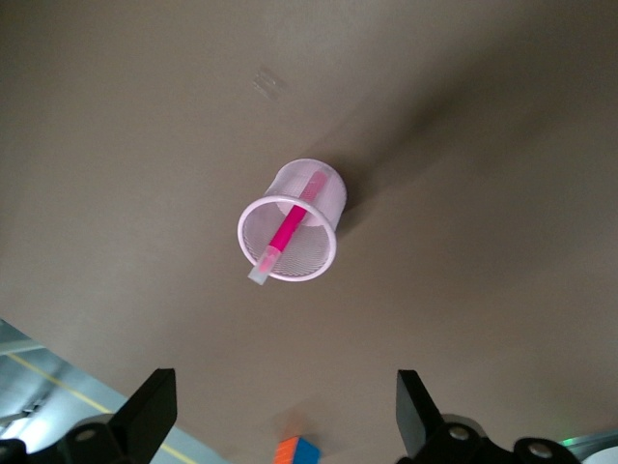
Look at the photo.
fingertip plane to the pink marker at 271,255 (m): 0.19
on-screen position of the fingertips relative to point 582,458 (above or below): above
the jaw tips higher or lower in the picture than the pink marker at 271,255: lower
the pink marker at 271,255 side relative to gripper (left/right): left
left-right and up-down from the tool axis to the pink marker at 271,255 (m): 0.03 left; 0.03 up
